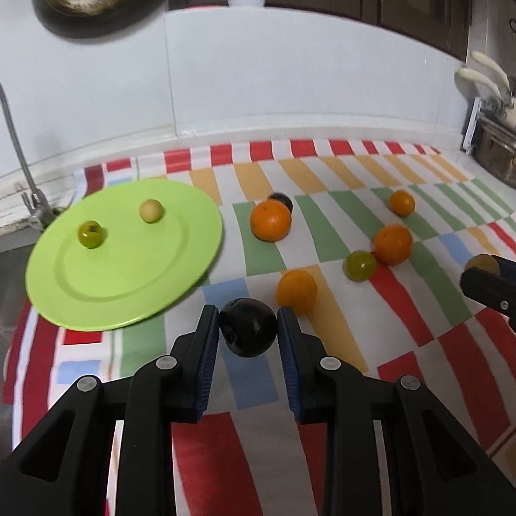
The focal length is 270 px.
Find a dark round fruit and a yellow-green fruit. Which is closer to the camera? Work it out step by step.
Dark round fruit: at (247, 322), depth ≈ 11.5 cm
Yellow-green fruit: at (92, 235), depth ≈ 24.7 cm
Compare the depths: 11.5 < 24.7
Answer: dark round fruit
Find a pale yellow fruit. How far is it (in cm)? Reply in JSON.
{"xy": [150, 210], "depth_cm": 27.6}
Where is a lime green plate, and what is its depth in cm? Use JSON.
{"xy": [116, 284], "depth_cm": 22.3}
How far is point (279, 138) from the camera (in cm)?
42.5
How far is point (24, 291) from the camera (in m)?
0.235
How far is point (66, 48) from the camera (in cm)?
24.1
